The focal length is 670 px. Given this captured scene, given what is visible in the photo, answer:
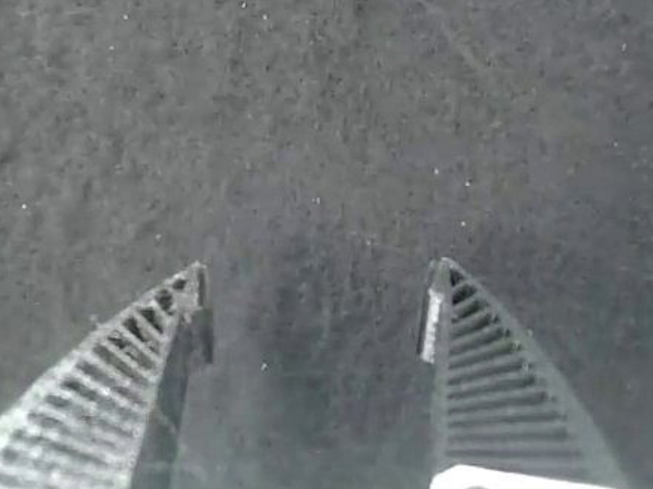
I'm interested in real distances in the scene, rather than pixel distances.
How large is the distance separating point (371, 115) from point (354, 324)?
4.5 cm

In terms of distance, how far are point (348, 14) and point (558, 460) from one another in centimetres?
10.2

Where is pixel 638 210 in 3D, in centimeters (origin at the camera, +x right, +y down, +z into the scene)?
(6.5, -0.7, 14.7)

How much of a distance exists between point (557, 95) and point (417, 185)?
1.42 inches

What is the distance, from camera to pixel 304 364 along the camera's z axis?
0.466 feet

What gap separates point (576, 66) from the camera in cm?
15.0

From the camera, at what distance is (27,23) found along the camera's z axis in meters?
0.149

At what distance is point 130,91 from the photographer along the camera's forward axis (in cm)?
14.7

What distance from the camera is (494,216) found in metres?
0.146

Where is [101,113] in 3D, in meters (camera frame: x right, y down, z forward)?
(-0.050, -0.029, 0.147)

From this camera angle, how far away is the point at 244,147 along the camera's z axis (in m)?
0.146

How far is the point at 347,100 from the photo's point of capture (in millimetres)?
148

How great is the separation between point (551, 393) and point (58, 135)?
11.2 cm

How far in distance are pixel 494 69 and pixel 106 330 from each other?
0.323ft

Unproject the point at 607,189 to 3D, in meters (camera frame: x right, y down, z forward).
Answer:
(0.059, -0.012, 0.147)

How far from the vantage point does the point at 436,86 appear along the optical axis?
0.148 m

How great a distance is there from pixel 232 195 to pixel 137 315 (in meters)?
0.043

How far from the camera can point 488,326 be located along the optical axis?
0.368 ft
